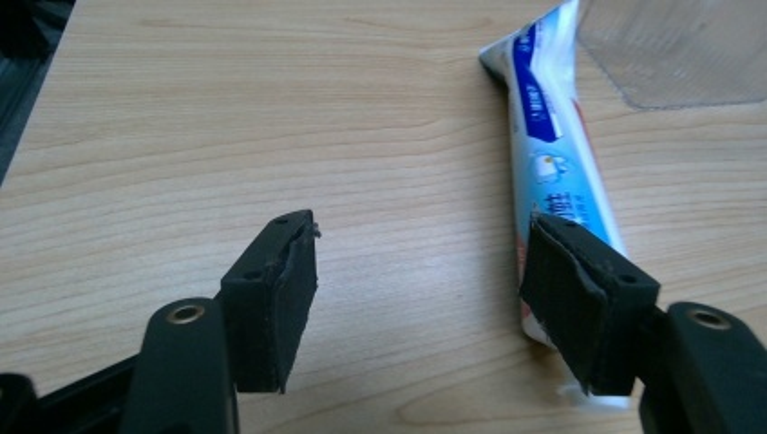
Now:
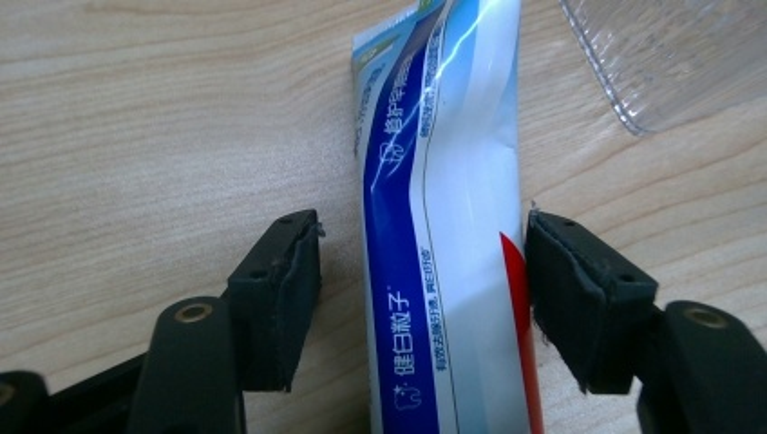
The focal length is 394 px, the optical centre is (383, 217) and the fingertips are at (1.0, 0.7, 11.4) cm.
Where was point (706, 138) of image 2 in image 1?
[676, 118]
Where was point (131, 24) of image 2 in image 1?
[366, 27]
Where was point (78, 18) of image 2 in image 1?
[341, 22]
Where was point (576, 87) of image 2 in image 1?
[598, 86]
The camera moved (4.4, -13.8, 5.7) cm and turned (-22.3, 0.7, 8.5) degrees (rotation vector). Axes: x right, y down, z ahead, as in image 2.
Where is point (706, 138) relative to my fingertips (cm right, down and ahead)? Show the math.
Same point in image 1: (676, 118)
Lens distortion: small
Without the rotation = (676, 118) rotated by (22.3, -0.7, -8.5) degrees = (701, -128)
Parallax in y = -128 - 138 = -266 px
Pixels from centre = -128 - 217 = -345 px
Depth = (focal length · move down - pixels from centre · move ahead) / parallax = (394 · (-13.8) - (-345) · 5.7) / (-266) = (-5437.2 - (-1966.5)) / (-266) = -3470.7 / (-266) = 13.0 cm
Right of the camera = (x - centre x) · depth / focal length = (706 - 383) · 13.0 / 394 = 10.7 cm
Down from the camera = (y - centre y) · depth / focal length = (138 - 217) · 13.0 / 394 = -2.6 cm
Offset = (right, down, depth) - fingertips = (10.7, -2.6, 13.0) - (1.0, 0.7, 11.4) = (9.7, -3.3, 1.6) cm
Between the fingers? no
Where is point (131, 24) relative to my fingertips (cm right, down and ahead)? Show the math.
Same point in image 1: (366, 27)
Lens distortion: small
Without the rotation = (366, 27) rotated by (22.3, -0.7, -8.5) degrees = (303, -213)
Parallax in y = -213 - 24 = -237 px
Pixels from centre = -213 - 217 = -430 px
Depth = (focal length · move down - pixels from centre · move ahead) / parallax = (394 · (-13.8) - (-430) · 5.7) / (-237) = (-5437.2 - (-2451)) / (-237) = -2986.2 / (-237) = 12.6 cm
Right of the camera ≈ -8.2 cm
Down from the camera ≈ -6.3 cm
Offset = (right, down, depth) - fingertips = (-8.2, -6.3, 12.6) - (1.0, 0.7, 11.4) = (-9.2, -7.0, 1.2) cm
Between the fingers? no
